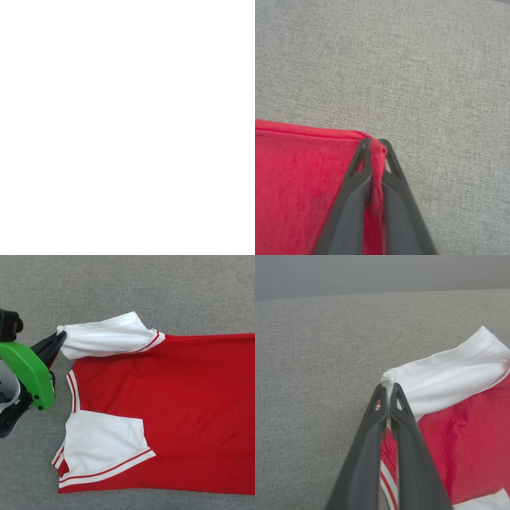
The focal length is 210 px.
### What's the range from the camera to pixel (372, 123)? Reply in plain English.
In this image, the depth of pixel (372, 123) is roughly 16 cm.

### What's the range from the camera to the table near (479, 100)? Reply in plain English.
In this image, the depth of the table near (479, 100) is roughly 18 cm.

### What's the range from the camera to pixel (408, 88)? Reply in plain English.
In this image, the depth of pixel (408, 88) is roughly 17 cm.

